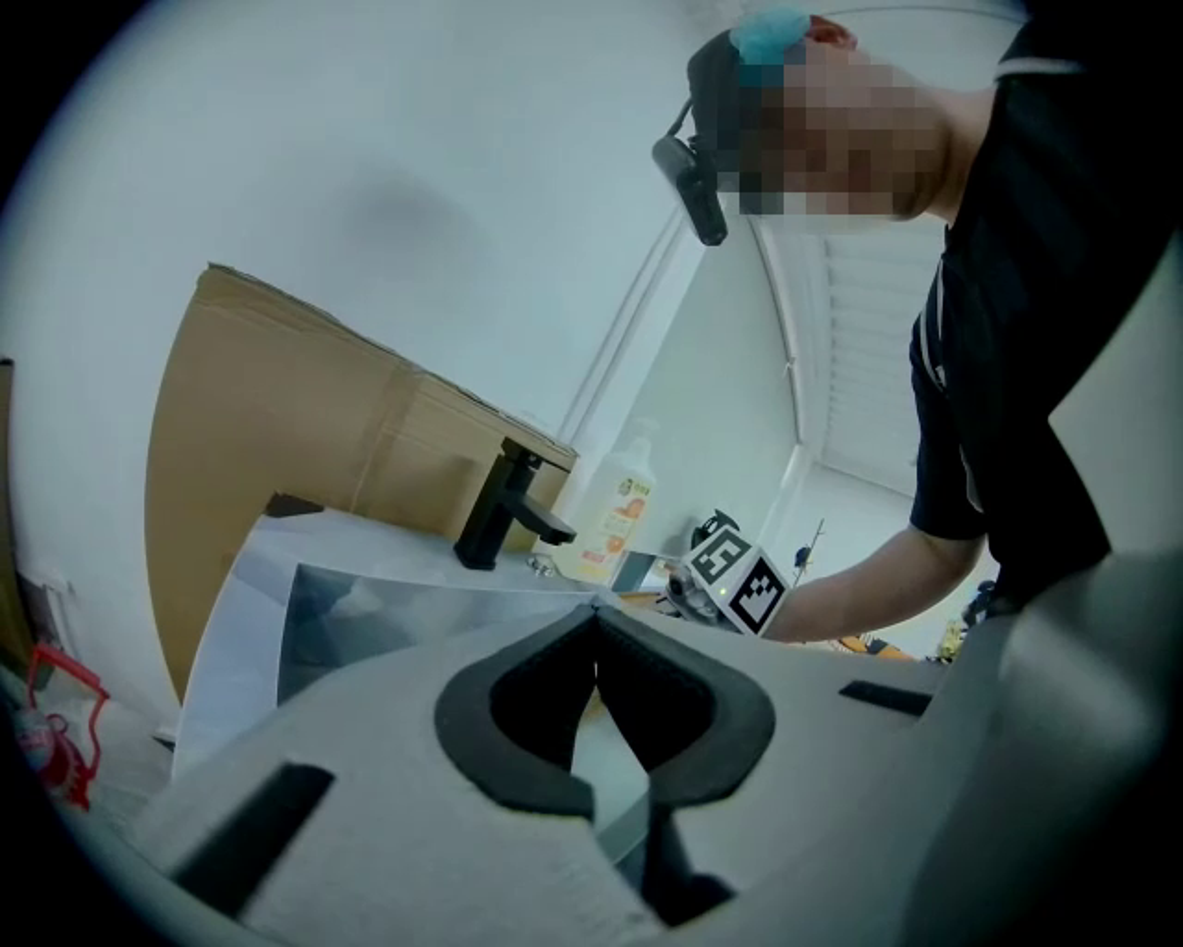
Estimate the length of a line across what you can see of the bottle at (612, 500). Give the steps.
Real size ≈ 10.2 cm
Edges: (589, 488), (641, 515)
Size in the image = √((641 - 589)² + (515 - 488)²) = 59 px
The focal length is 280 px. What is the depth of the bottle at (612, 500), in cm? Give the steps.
Distance = focal length × real size / size in the image = 280 × 10.2 / 59 = 48.4 cm
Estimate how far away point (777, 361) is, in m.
1.906
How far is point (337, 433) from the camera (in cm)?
26.4
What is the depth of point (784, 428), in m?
2.570
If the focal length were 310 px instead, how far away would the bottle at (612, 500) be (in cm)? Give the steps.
Distance = focal length × real size / size in the image = 310 × 10.2 / 59 = 53.6 cm
